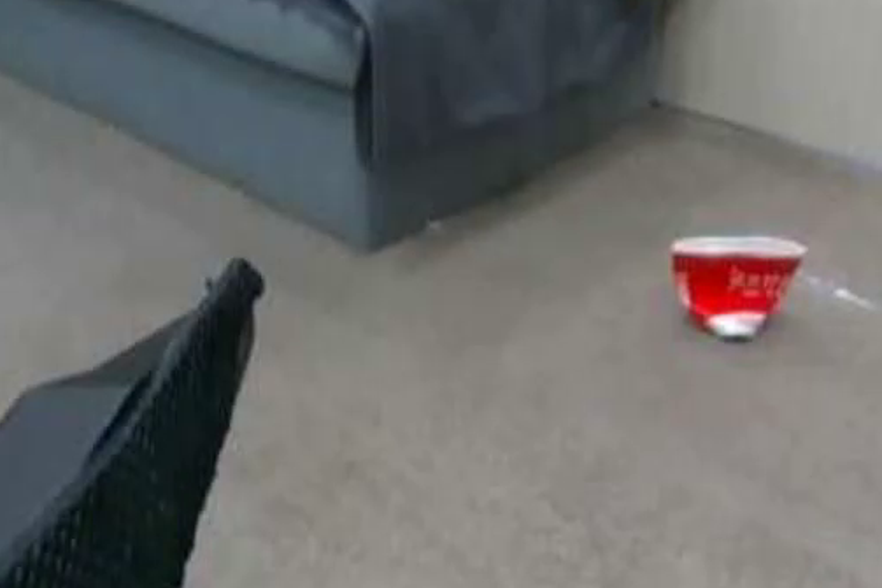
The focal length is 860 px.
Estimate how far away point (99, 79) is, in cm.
145.3
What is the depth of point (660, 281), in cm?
112.2
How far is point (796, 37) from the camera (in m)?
1.496
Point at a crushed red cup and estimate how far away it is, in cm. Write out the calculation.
Position in the image: (733, 281)
Edge pixels: (677, 288), (788, 288)
Size in the image = 788 - 677 = 111 px
Physical size ~ 13.0 cm
Depth = focal length * physical size / size in the image = 860 * 13.0 / 111 = 100.7 cm
